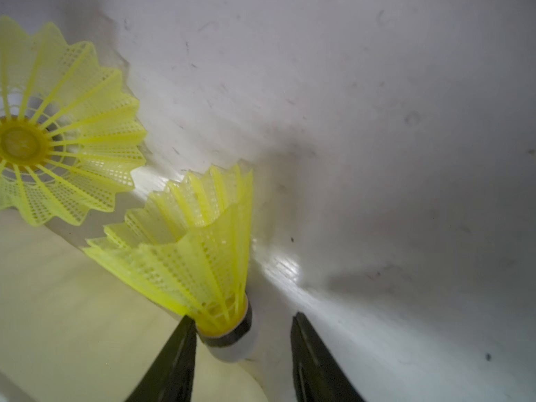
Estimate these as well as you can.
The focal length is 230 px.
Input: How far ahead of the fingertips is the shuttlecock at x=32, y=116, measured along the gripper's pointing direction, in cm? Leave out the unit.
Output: 4.7
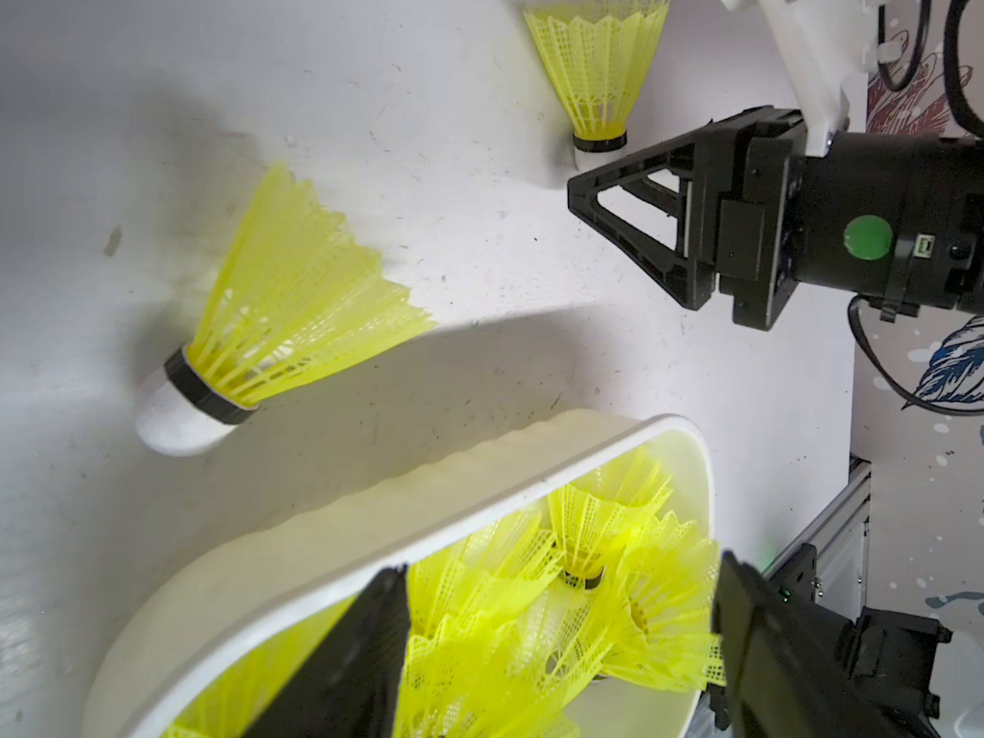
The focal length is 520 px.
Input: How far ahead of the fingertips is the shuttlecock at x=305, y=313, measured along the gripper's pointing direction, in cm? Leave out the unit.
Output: 6.4
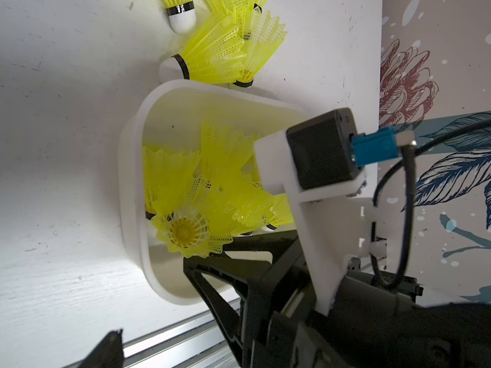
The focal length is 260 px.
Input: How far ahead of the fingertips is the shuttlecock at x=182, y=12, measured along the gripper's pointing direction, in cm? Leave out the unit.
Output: 21.6
